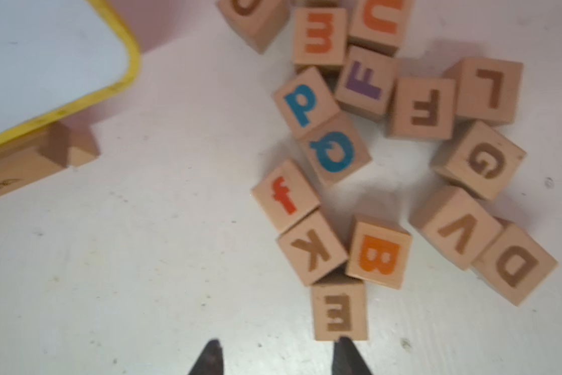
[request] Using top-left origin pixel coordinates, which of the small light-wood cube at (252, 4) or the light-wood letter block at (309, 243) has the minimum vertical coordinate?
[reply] the small light-wood cube
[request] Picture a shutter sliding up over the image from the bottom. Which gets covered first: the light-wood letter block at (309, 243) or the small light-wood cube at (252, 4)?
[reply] the light-wood letter block
